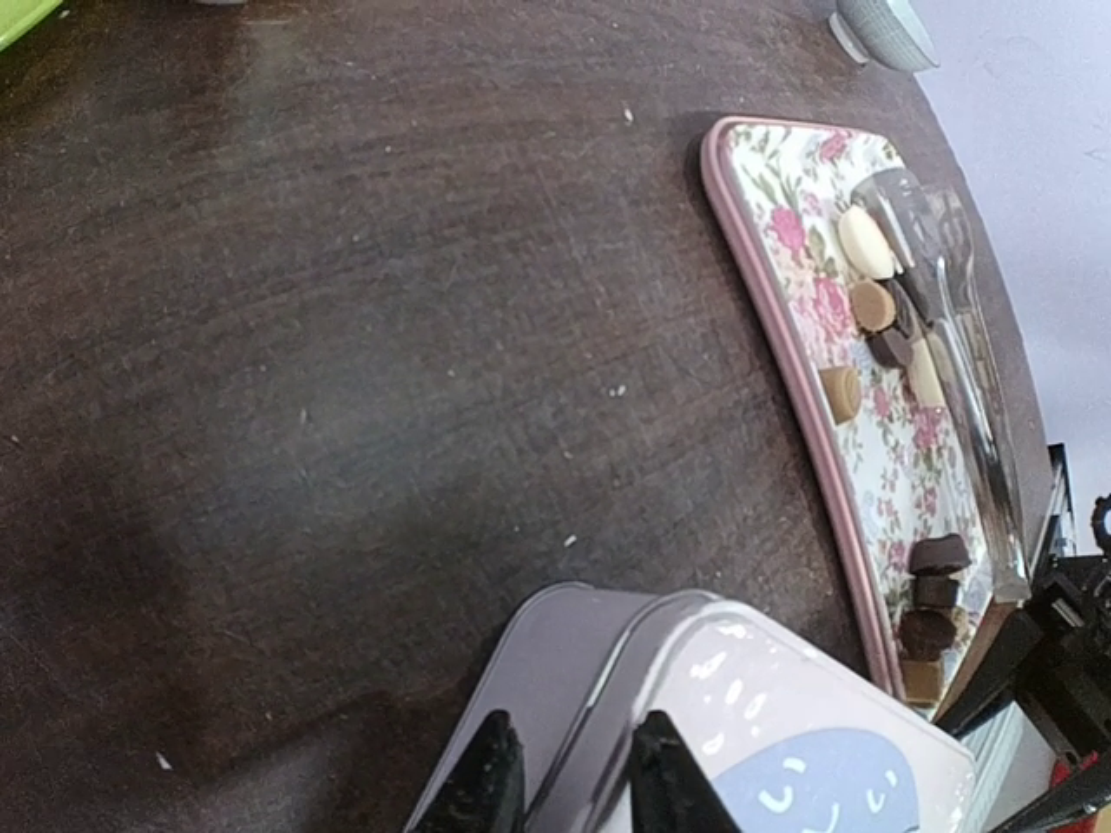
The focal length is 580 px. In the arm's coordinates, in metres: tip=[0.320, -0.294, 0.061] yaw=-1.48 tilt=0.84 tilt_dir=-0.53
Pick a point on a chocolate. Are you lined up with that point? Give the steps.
Chocolate: at (874, 308)
Where the gripper would land if lowered straight down: (576, 736)
Offset right in the image ≈ 0.189 m
Offset up in the image ≈ 0.145 m
Image right, in the arm's axes = (cos(yaw), sin(yaw)) = (cos(-1.48), sin(-1.48)) = (0.091, -0.996)
Image up, in the arm's axes = (-sin(yaw), cos(yaw)) = (0.996, 0.091)
Move = offset right × image right + offset up × image up = 0.189 × (0.091, -0.996) + 0.145 × (0.996, 0.091) = (0.162, -0.175) m
New position = tip + move = (0.320, -0.294) + (0.162, -0.175) = (0.482, -0.469) m
Length of the move = √(0.162² + (-0.175)²) = 0.238 m
Lined up (within 0.02 m)? 0.238 ≥ 0.02, so no
